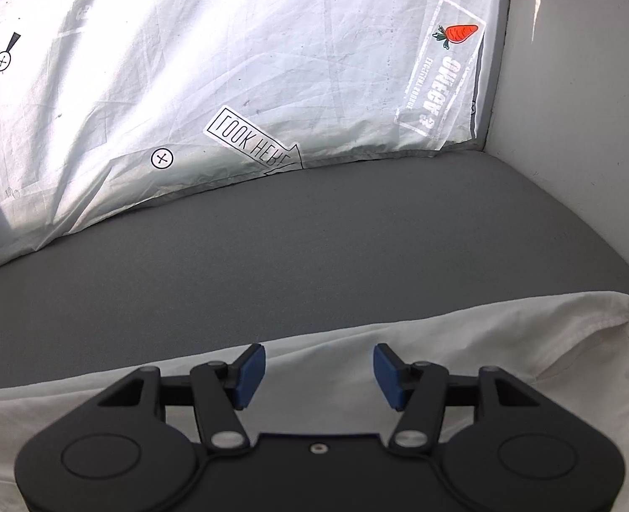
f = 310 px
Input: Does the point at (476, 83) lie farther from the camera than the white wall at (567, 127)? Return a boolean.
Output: True
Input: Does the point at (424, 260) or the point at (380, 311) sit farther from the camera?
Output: The point at (424, 260)
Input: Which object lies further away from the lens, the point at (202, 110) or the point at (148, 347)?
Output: The point at (202, 110)
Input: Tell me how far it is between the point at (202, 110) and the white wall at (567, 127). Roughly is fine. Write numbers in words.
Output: Fifty centimetres
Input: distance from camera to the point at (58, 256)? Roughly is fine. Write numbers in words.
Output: Twenty-nine centimetres
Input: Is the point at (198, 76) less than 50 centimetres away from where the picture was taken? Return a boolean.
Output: True
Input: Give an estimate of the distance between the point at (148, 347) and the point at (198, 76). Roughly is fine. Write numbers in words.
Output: Thirty centimetres
